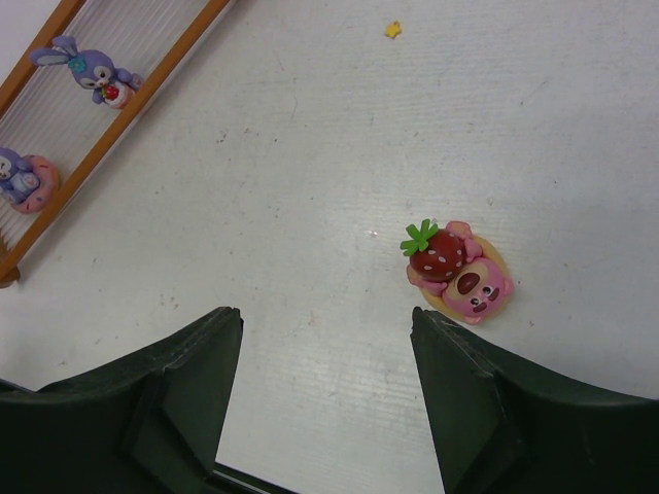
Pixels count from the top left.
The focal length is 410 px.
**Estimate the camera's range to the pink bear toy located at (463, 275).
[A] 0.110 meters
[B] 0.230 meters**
[B] 0.230 meters

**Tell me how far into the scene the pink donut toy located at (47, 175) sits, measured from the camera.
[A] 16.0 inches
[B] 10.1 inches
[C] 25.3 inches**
[A] 16.0 inches

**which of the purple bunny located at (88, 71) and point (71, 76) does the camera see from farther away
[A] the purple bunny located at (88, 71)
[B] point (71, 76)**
[B] point (71, 76)

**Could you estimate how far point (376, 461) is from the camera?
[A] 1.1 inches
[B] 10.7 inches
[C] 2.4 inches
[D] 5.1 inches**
[B] 10.7 inches

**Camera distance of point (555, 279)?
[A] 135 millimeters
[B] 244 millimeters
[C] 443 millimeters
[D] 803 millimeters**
[B] 244 millimeters

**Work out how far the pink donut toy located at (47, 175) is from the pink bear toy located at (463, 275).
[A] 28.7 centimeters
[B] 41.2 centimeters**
[B] 41.2 centimeters

